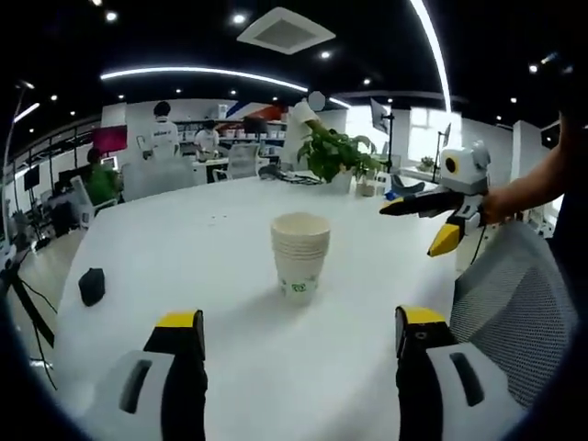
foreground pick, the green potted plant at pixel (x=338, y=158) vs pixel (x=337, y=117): green potted plant at pixel (x=338, y=158)
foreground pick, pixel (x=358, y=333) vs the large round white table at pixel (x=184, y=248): pixel (x=358, y=333)
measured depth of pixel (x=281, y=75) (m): 3.768
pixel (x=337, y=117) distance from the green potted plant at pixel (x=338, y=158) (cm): 610.2
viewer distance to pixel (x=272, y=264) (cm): 34.9
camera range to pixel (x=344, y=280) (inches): 12.1
